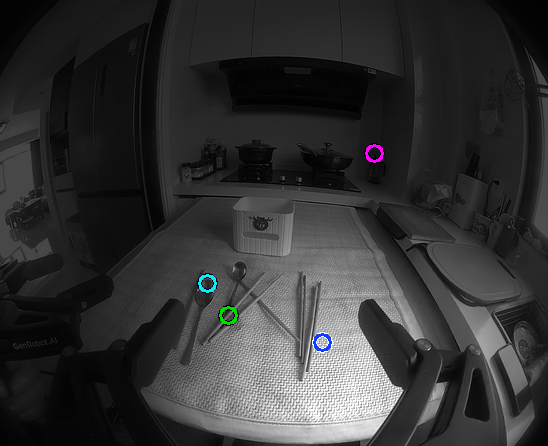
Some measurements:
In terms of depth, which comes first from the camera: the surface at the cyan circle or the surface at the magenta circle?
the surface at the cyan circle
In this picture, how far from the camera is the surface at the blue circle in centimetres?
33.1 cm
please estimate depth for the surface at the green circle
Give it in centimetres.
37.0 cm
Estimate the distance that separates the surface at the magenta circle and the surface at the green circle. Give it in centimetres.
149.4 cm
